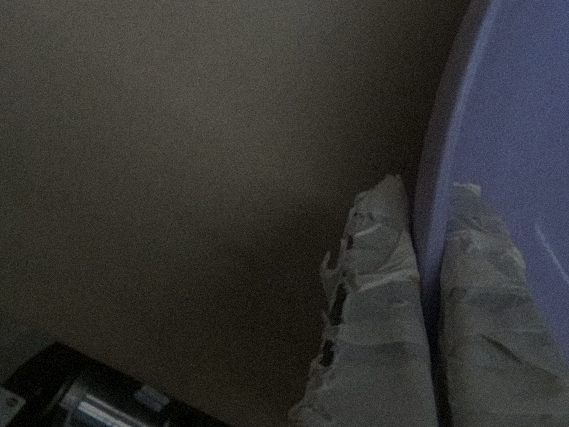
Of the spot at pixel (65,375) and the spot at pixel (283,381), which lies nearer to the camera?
spot at pixel (283,381)
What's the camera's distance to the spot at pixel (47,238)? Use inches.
5.5
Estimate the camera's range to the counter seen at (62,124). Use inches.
5.2
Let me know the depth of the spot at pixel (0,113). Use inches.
5.1
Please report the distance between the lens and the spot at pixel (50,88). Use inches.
5.1
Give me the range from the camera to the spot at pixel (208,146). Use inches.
5.5
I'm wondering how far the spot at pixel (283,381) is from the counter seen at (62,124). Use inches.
3.0
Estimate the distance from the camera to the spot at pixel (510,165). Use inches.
5.8
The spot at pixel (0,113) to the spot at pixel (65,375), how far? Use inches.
32.5
